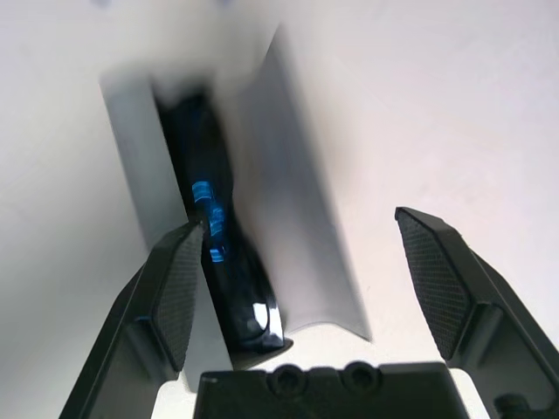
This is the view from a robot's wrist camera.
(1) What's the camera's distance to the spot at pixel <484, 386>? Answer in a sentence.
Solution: The spot at pixel <484, 386> is at a depth of 8.2 cm.
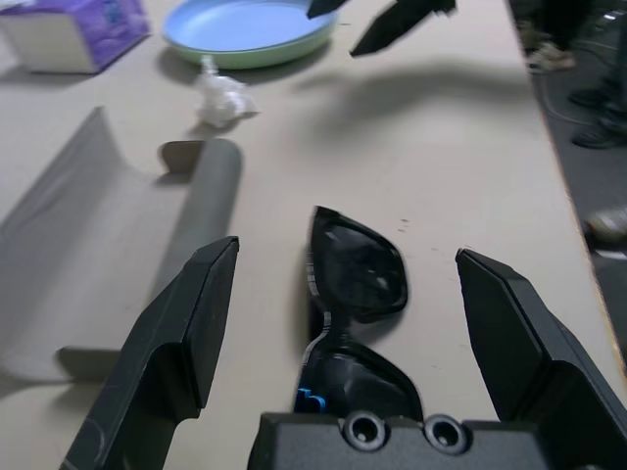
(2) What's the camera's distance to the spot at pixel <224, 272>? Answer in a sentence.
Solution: The spot at pixel <224, 272> is at a depth of 10.9 cm.
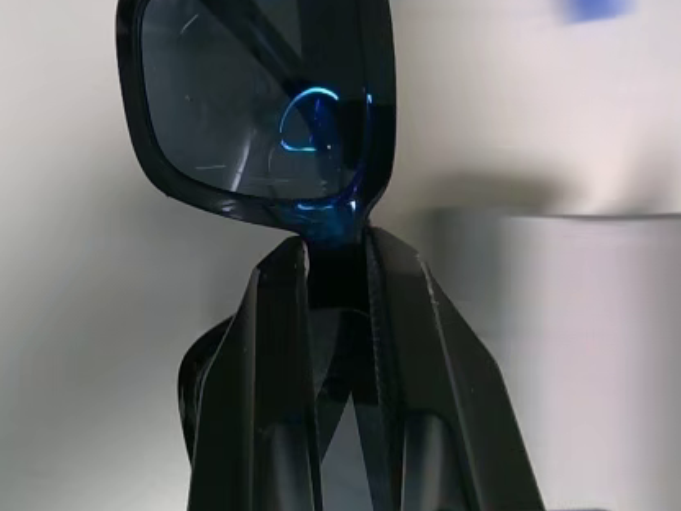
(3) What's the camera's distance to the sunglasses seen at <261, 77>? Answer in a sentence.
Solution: The sunglasses seen at <261, 77> is at a depth of 12.3 cm.
